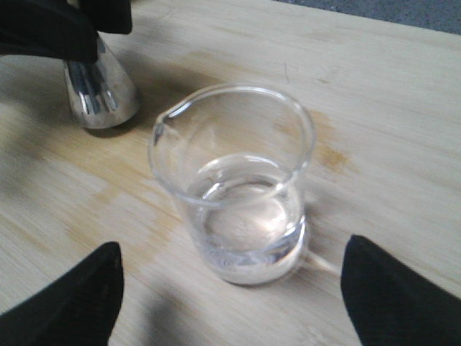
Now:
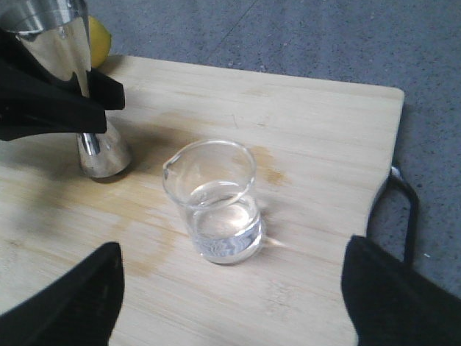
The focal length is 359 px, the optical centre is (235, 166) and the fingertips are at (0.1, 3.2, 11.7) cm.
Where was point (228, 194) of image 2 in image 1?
[260, 176]
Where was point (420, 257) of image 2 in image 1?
out of view
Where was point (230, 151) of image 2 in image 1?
[272, 109]
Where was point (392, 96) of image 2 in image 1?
out of view
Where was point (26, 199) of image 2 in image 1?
[0, 141]
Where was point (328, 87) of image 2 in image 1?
[427, 40]
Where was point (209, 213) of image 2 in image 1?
[224, 209]
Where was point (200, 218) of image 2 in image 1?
[208, 215]
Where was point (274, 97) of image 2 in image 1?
[347, 45]
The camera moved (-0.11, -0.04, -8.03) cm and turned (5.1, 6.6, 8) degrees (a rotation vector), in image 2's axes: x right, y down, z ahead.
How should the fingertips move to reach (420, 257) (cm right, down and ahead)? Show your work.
Same point in image 1: out of view, so can't triangulate
Depth by eye: about 21.9 cm
Right of the camera = (x - centre x) * depth / focal length = (420 - 235) * 21.9 / 359 = 11.3 cm
Down from the camera = (y - centre y) * depth / focal length = (257 - 166) * 21.9 / 359 = 5.6 cm
Offset = (right, down, depth) - fingertips = (11.3, 5.6, 21.9) - (0.1, 3.2, 11.7) = (11.2, 2.4, 10.2) cm
Would the fingertips close on that exact spot? no
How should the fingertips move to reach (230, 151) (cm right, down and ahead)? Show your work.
Same point in image 1: (272, 109)
Lens distortion: small
Without the rotation = (272, 109) rotated by (-5.1, -6.6, -8) degrees = (225, 140)
Disparity in y = 140 - 151 = -11 px
Pixels from centre = 140 - 166 = -26 px
Depth = (focal length * move down - pixels from centre * move ahead) / disparity = (359 * (-0.04) - (-26) * (-8.03)) / (-11) = (-14.36 - 208.78) / (-11) = -223.14 / (-11) = 20.3 cm
Right of the camera = (x - centre x) * depth / focal length = (230 - 235) * 20.3 / 359 = -0.3 cm
Down from the camera = (y - centre y) * depth / focal length = (151 - 166) * 20.3 / 359 = -0.8 cm
Offset = (right, down, depth) - fingertips = (-0.3, -0.8, 20.3) - (0.1, 3.2, 11.7) = (-0.4, -4.0, 8.6) cm
Would the fingertips close on that exact spot? no
